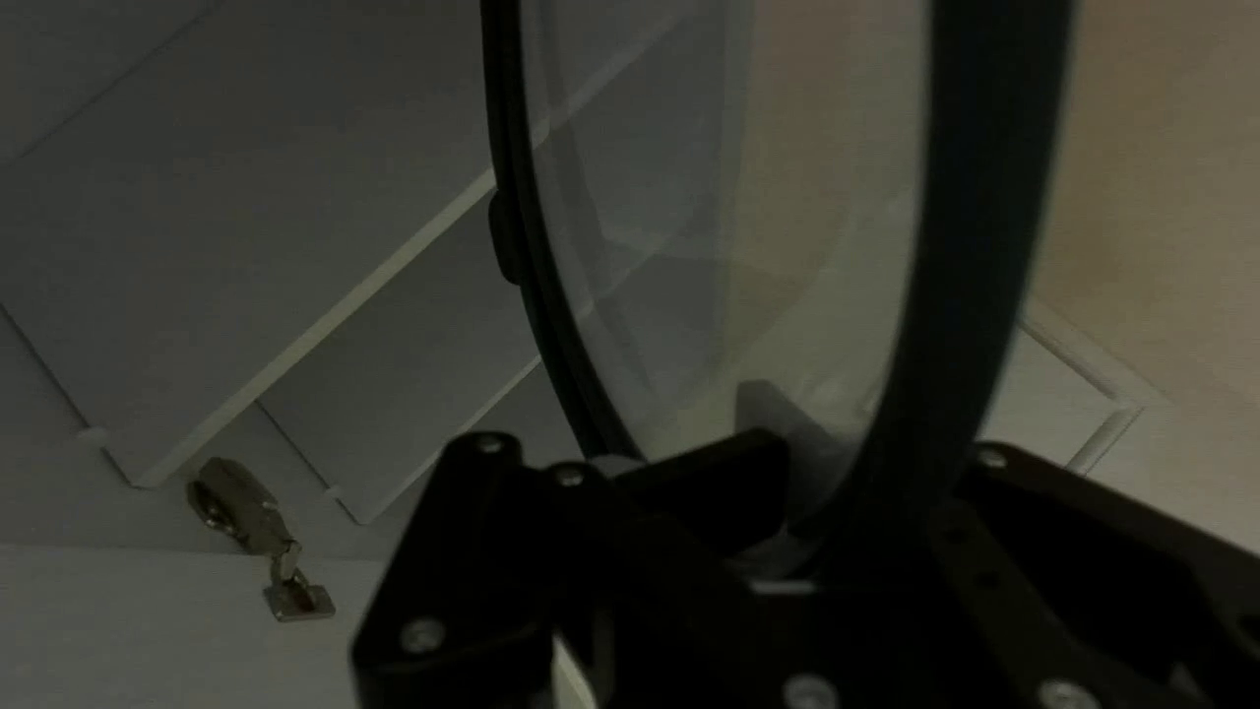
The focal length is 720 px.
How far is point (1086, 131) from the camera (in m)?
0.794
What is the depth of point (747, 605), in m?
0.082
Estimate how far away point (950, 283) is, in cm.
8.0
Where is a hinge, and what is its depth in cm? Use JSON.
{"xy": [247, 507], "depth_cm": 40.0}
